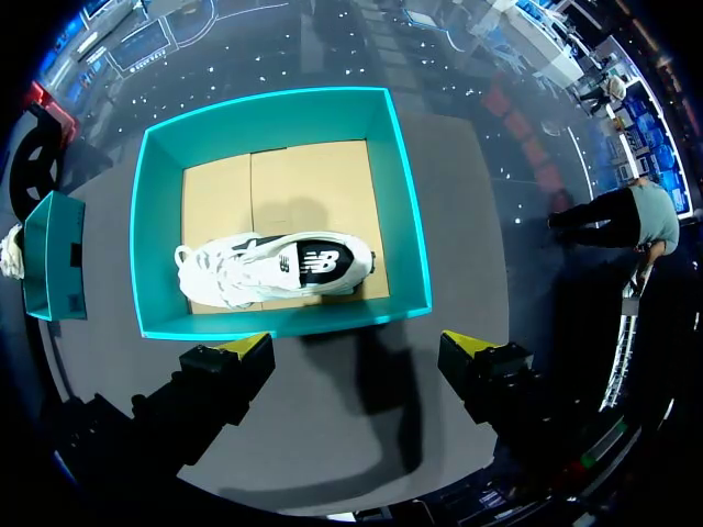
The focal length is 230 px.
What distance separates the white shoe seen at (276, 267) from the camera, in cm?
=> About 26.2 cm.
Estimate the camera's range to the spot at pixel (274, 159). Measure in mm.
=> Its depth is about 366 mm.
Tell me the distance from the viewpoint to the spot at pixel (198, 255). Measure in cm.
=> About 28.1 cm.
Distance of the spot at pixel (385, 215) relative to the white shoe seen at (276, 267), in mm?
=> Roughly 182 mm in a straight line.
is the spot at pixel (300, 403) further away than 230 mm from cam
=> yes
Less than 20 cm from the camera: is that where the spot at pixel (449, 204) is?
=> no
